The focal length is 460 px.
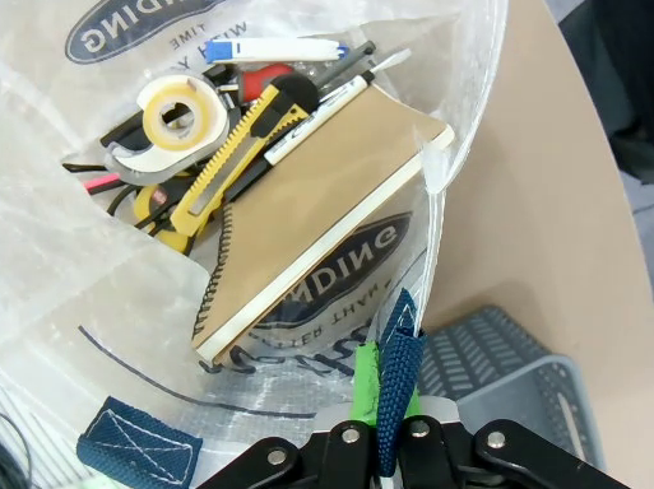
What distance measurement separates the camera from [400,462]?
0.287ft

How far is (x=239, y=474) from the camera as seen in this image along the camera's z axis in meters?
0.086

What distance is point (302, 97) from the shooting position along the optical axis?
21.2 centimetres

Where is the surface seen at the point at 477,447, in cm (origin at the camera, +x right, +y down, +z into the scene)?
(3.2, 4.3, 8.8)

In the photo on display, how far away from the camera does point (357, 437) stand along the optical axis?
95 millimetres

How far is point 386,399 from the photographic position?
4.21 inches

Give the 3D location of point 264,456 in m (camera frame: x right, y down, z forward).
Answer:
(-0.013, 0.045, 0.092)

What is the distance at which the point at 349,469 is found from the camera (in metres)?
0.085

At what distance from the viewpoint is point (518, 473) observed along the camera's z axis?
0.080 meters

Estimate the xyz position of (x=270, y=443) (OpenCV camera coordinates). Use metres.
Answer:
(-0.012, 0.044, 0.096)

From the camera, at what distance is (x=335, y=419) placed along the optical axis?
0.109 m

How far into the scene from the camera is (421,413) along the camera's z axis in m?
0.109
